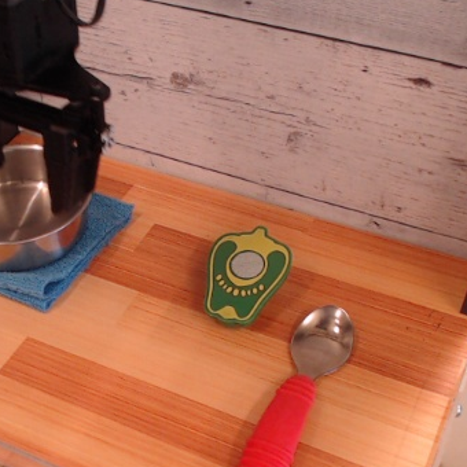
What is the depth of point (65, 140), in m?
0.362
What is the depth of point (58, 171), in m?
0.377
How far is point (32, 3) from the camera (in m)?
0.347
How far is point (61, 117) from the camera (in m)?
0.367
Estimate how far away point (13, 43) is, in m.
0.348
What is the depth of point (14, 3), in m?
0.337
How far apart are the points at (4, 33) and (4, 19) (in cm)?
0.6
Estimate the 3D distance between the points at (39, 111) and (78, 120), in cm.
2.6
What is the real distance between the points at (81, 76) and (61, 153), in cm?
3.4
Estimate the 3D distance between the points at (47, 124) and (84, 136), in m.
0.020
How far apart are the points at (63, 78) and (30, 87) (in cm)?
1.5
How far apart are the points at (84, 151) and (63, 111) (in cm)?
2.0
